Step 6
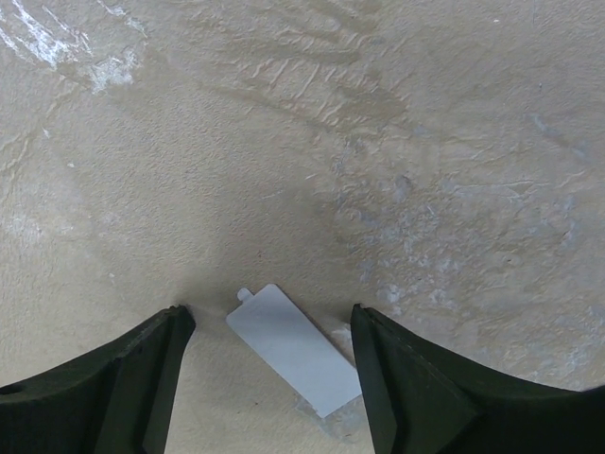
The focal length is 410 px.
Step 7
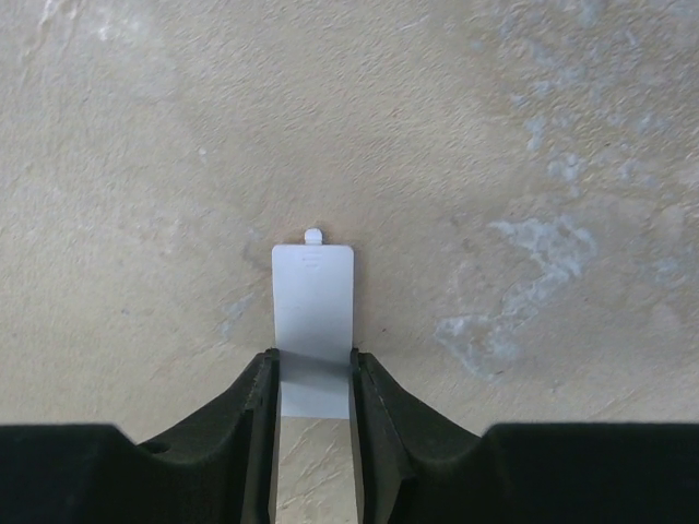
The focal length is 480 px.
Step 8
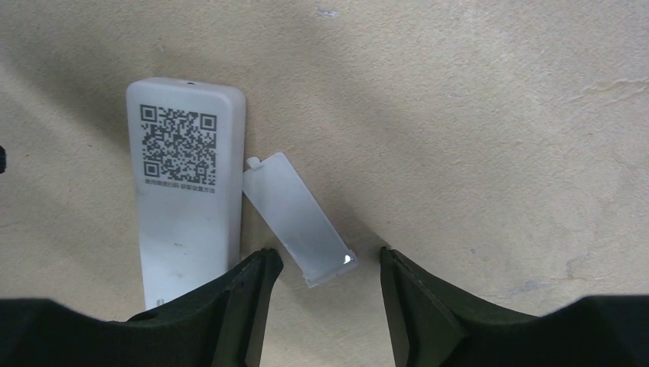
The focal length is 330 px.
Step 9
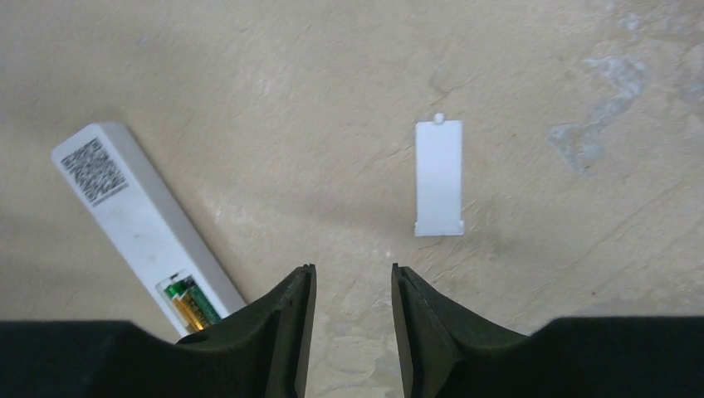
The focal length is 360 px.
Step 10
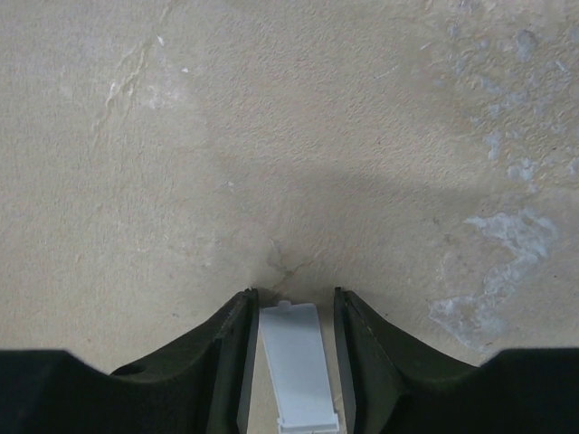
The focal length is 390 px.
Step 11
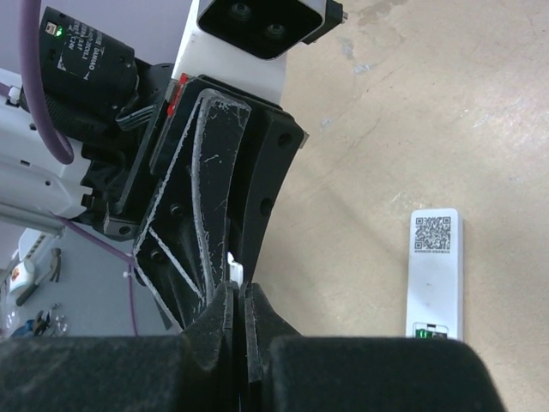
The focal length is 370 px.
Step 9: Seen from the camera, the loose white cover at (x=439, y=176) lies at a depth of 19.4 cm.
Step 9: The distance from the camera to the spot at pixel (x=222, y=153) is 19.9 cm.
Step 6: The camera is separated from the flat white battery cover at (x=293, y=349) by 15.9 cm.
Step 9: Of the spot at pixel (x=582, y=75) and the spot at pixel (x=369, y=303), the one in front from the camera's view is the spot at pixel (x=582, y=75).
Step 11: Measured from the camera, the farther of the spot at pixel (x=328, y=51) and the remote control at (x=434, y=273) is the spot at pixel (x=328, y=51).
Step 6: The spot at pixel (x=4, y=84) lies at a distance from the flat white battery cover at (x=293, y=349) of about 13.3 cm.
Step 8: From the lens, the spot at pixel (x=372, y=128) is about 13.1 cm away.
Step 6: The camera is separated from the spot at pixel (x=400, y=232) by 14.6 cm.
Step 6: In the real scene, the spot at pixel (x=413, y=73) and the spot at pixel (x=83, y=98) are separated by 10.2 cm, point to point.
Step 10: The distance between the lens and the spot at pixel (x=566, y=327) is 14.8 cm.
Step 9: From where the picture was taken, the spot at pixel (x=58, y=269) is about 22.6 cm away.
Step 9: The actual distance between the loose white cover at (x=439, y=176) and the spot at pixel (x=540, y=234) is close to 6.6 cm.
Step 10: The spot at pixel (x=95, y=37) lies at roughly 13.3 cm from the camera.
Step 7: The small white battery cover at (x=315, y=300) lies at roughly 14.5 cm from the camera.
